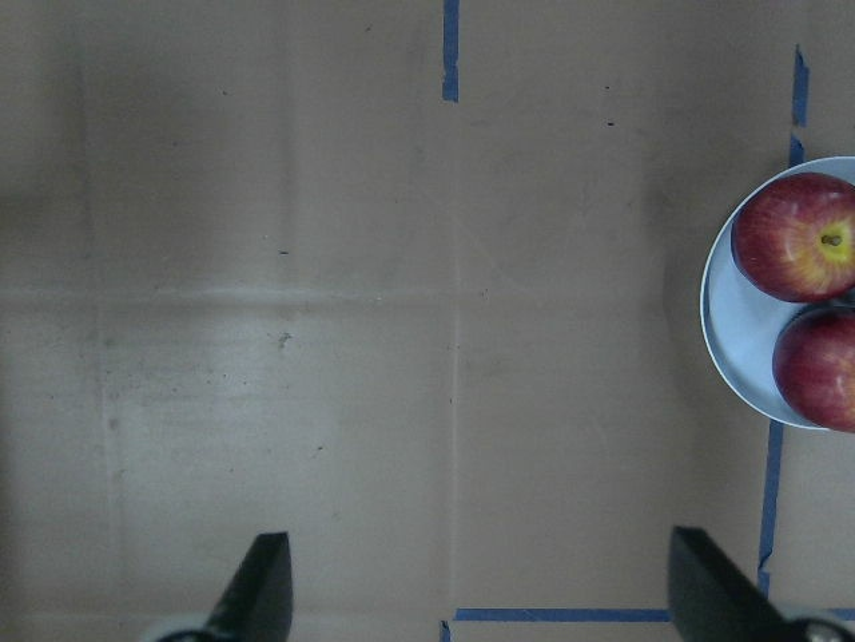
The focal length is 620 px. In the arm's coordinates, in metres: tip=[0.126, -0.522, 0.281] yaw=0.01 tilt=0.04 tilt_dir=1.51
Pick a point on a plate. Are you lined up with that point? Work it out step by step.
Plate: pixel (743, 320)
Where the gripper would land: (450, 381)
Error right in the image ~ 0.201 m
Error up in the image ~ 0.039 m
Image right, in the arm's axes = (cos(yaw), sin(yaw)) = (cos(0.01), sin(0.01)) = (1.000, 0.010)
Image up, in the arm's axes = (-sin(yaw), cos(yaw)) = (-0.010, 1.000)
Move = error right * image right + error up * image up = 0.201 * (1.000, 0.010) + 0.039 * (-0.010, 1.000) = (0.201, 0.041) m
Goal = tip + move = (0.126, -0.522) + (0.201, 0.041) = (0.327, -0.481) m
Distance to move = sqrt(0.201**2 + 0.041**2) = 0.205 m
Lined up (within 0.02 m)? 0.205 >= 0.02, so no
